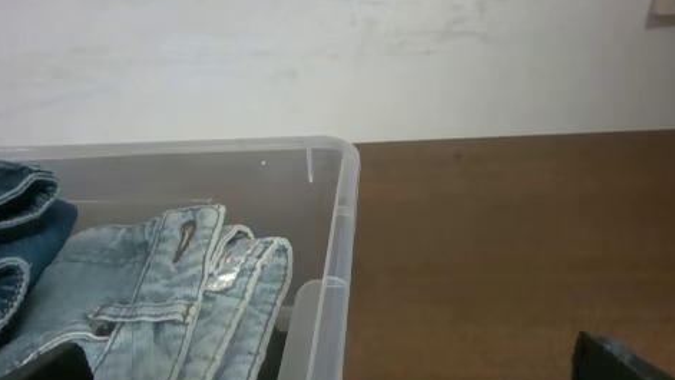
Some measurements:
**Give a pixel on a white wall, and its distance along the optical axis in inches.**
288,27, 21.9 inches

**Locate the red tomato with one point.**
This image doesn't seem to have a red tomato in it.

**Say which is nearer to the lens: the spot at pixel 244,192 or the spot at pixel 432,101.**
the spot at pixel 244,192

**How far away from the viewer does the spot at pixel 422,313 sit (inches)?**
13.8 inches

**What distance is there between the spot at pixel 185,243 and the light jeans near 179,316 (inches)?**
2.3 inches

